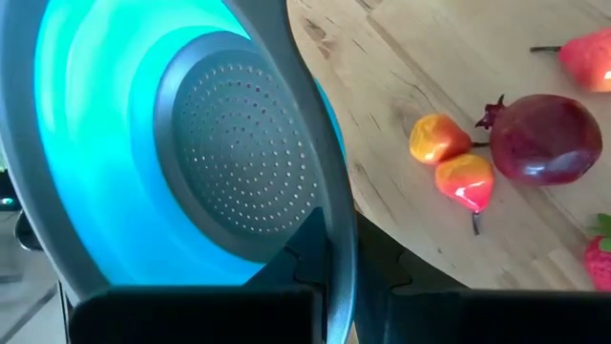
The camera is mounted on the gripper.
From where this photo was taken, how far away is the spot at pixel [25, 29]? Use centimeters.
Around 14.0 centimeters
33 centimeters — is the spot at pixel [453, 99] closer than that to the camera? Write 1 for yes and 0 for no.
1
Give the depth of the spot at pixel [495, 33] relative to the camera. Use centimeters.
Around 20.1 centimeters
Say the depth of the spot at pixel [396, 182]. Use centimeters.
Around 22.3 centimeters
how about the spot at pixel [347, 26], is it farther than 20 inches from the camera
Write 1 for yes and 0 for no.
0
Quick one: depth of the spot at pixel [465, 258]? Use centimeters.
Around 19.3 centimeters
